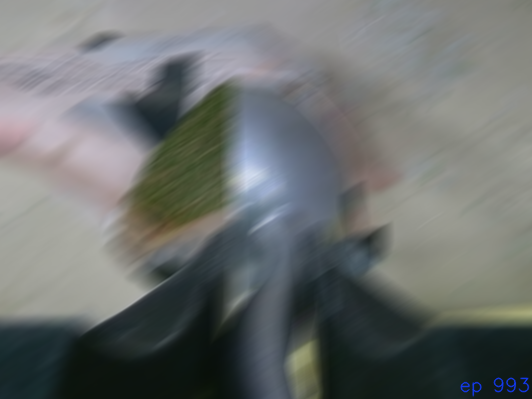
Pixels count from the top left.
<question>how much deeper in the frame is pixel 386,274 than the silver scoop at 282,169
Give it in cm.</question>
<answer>22</answer>
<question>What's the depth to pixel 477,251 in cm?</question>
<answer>35</answer>
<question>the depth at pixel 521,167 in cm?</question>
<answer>34</answer>
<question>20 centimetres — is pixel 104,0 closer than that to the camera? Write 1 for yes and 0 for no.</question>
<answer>0</answer>
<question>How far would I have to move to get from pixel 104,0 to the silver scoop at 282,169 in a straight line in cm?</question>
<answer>35</answer>
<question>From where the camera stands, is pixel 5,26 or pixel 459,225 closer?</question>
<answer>pixel 459,225</answer>
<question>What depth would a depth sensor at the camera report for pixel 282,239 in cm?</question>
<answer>14</answer>
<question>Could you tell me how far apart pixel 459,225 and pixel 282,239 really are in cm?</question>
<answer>26</answer>
